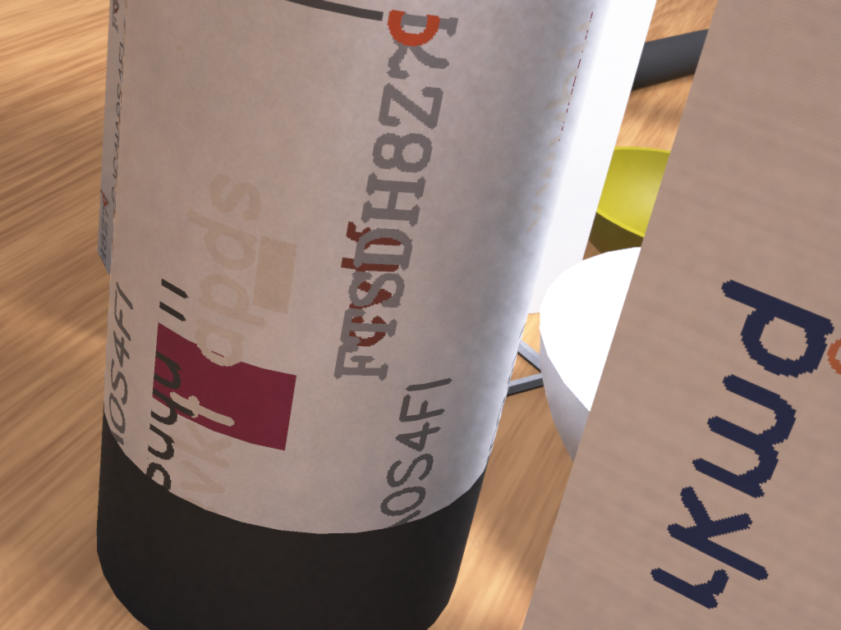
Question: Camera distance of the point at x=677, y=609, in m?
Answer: 0.184 m from the camera.

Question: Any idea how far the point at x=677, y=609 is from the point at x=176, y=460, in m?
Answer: It comes to 0.099 m.

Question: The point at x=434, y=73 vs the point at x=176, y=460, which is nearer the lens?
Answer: The point at x=434, y=73 is the nearer one.

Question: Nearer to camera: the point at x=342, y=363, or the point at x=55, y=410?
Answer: That would be the point at x=342, y=363.

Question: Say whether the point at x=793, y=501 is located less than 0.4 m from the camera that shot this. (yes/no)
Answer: Yes.

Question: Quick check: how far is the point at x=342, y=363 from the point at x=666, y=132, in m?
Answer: Approximately 0.430 m.

